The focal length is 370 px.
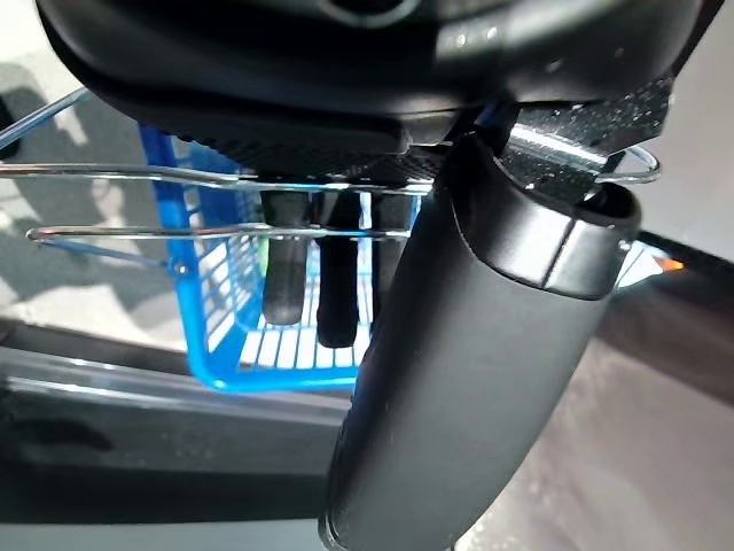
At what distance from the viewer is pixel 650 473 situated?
686 millimetres

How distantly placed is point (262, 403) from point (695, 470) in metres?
0.785

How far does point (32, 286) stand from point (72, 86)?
32.4 centimetres

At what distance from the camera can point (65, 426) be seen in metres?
0.576

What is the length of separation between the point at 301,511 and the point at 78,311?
0.621 meters

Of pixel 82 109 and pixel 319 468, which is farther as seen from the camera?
pixel 319 468

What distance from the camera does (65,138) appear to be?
52.3 cm

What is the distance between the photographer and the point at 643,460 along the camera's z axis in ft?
2.303

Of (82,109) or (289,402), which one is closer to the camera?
(82,109)

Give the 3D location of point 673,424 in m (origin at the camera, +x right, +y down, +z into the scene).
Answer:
(0.558, 0.296, 0.685)

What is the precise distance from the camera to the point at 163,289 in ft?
2.161

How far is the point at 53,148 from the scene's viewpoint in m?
0.524

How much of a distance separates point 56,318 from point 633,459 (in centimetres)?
107.9

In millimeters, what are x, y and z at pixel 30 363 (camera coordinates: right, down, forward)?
(-495, 138, 521)

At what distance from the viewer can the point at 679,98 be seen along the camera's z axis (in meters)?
0.588

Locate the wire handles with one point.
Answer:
[138, 173]

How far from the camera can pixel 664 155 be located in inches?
23.16
